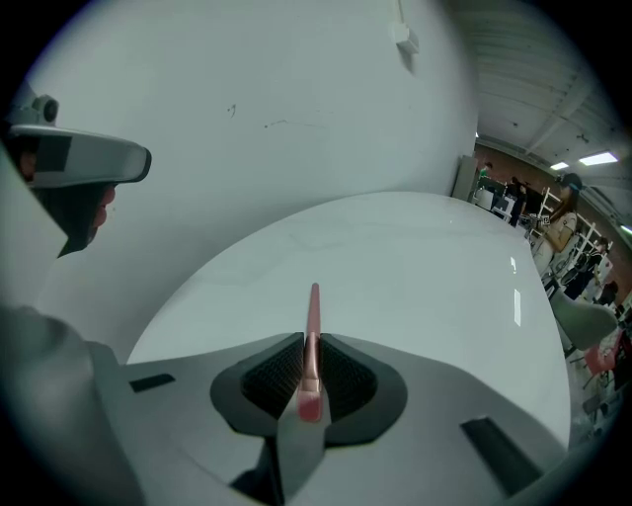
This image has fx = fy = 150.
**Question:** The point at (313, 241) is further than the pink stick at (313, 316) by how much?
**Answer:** 4.0 inches.

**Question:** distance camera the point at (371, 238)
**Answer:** 9.3 inches.

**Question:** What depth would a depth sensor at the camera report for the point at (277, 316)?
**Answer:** 5.4 inches.

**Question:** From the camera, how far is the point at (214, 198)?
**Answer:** 9.4 inches.

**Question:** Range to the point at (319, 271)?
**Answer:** 7.2 inches.

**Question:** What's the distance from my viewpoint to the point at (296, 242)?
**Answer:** 9.1 inches.

